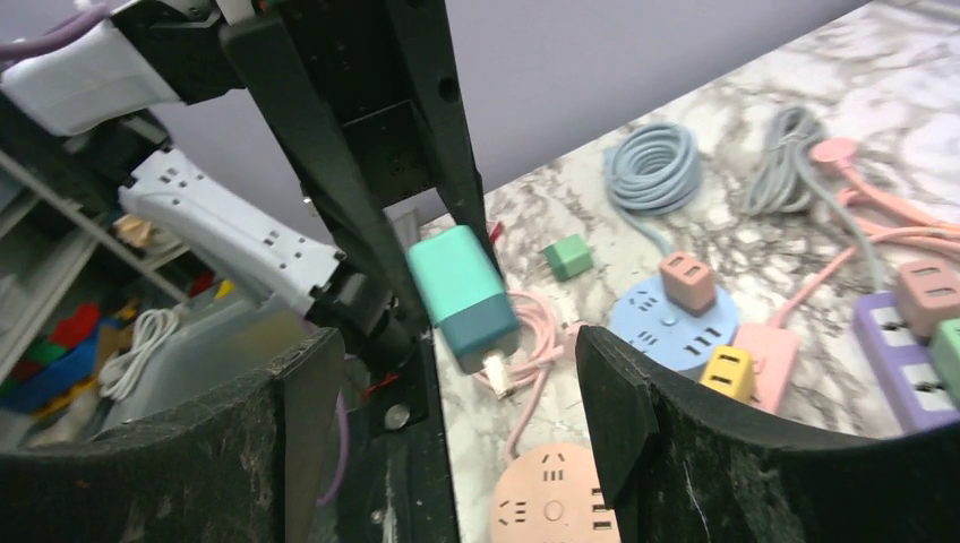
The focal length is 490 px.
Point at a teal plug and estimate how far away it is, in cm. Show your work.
Position in the image: (457, 279)
Opposite edges: (434, 237), (492, 352)
Apparent size = √((492 − 434)² + (352 − 237)²) = 129 px
Real size ≈ 4.6 cm
Depth = focal length × real size ÷ apparent size = 490 × 4.6 ÷ 129 = 17.5 cm
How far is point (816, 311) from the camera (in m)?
0.412
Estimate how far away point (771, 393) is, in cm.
35.8
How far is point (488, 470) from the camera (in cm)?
44.6
